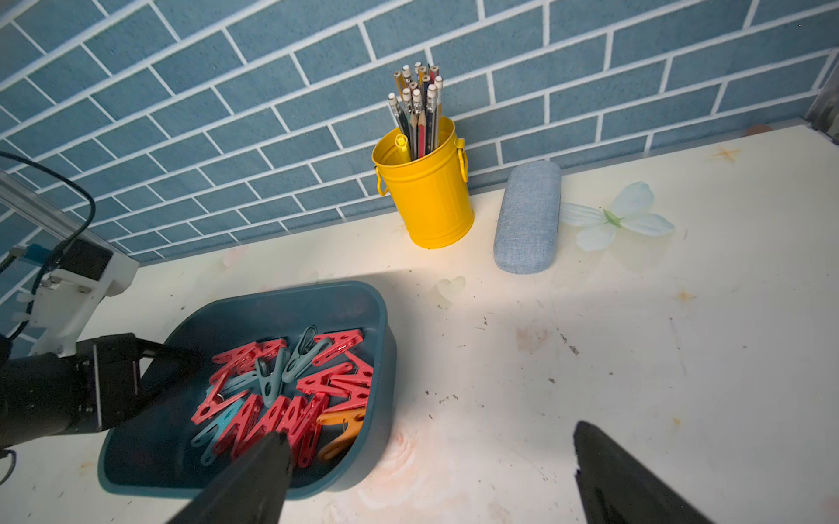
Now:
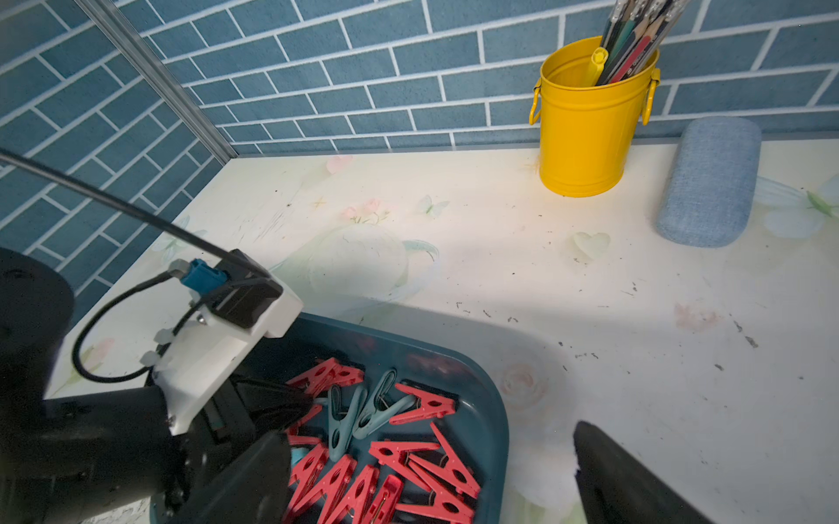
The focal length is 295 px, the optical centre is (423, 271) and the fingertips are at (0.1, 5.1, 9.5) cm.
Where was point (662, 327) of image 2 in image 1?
[507, 354]
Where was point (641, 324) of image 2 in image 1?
[491, 355]
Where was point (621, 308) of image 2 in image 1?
[475, 343]
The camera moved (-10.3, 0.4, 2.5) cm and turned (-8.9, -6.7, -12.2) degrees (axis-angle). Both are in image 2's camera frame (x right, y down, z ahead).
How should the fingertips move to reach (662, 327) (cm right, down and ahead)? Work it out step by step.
In image 1: (507, 354)
Lens distortion: small
Without the rotation = (507, 354) rotated by (8.9, 6.7, 12.2) degrees = (527, 328)
Disparity in x = 527 - 662 = -135 px
Pixels from centre = 527 - 423 = 104 px
Depth = (focal length * move right - pixels from centre * move ahead) / disparity = (295 * (-10.3) - 104 * 2.5) / (-135) = (-3038.5 - 260) / (-135) = -3298.5 / (-135) = 24.4 cm
Right of the camera: about 19.8 cm
Down from the camera: about 4.3 cm
From the fingertips = (right, down, depth) - fingertips = (19.8, 4.3, 24.4) - (0.1, 5.1, 9.5) = (19.7, -0.8, 14.9) cm
Between the fingers? no
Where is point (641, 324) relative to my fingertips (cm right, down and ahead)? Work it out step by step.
In image 1: (491, 355)
Lens distortion: small
Without the rotation = (491, 355) rotated by (8.9, 6.7, 12.2) degrees = (511, 325)
Disparity in x = 511 - 641 = -130 px
Pixels from centre = 511 - 423 = 88 px
Depth = (focal length * move right - pixels from centre * move ahead) / disparity = (295 * (-10.3) - 88 * 2.5) / (-130) = (-3038.5 - 220) / (-130) = -3258.5 / (-130) = 25.1 cm
Right of the camera: about 18.5 cm
Down from the camera: about 4.2 cm
From the fingertips = (right, down, depth) - fingertips = (18.5, 4.2, 25.1) - (0.1, 5.1, 9.5) = (18.4, -0.9, 15.6) cm
Between the fingers? no
